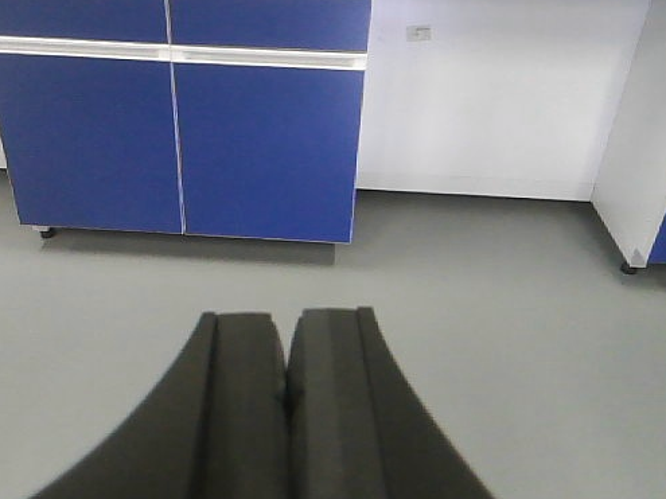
If I'm looking through this camera, how far away is the surface at column 198, row 453 in m? Tell me briefly.
Around 0.08 meters.

Where along the depth axis is the surface at column 265, row 88, counting from the camera in m? Tell me briefly.
Somewhere near 1.30 meters.

Would you say the surface at column 412, row 32 sits under 3.1 meters away from the camera? True or false?
true

what is distance of the surface at column 32, row 10 to the camera
Use m. Tell me briefly.
Around 1.21 meters.

the depth at the surface at column 490, row 318 in m? Answer in a sentence.
That's 1.48 meters.

